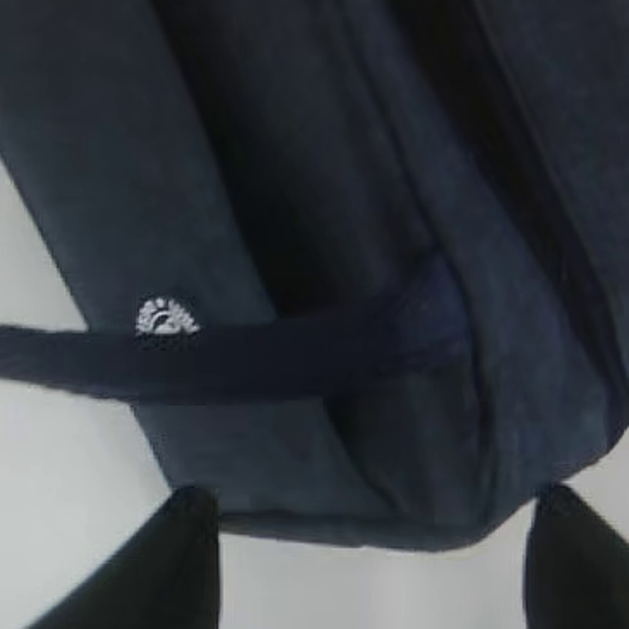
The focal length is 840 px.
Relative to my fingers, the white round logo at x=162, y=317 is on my left.
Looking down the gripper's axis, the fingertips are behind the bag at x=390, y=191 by 6.1cm.
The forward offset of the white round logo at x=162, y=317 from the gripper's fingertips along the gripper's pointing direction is 13.6cm.
